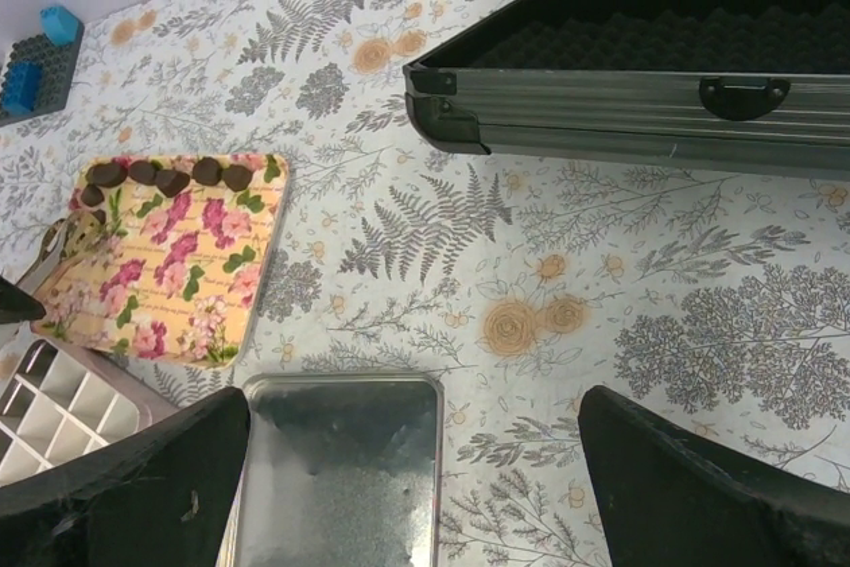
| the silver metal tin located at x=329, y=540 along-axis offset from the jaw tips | 0.08 m |
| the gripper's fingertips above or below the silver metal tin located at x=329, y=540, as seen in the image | above |
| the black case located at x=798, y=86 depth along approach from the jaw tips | 0.15 m |
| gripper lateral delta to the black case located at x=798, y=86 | right 0.16 m |
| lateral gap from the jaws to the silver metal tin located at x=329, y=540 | left 0.07 m |
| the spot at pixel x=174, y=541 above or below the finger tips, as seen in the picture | below |
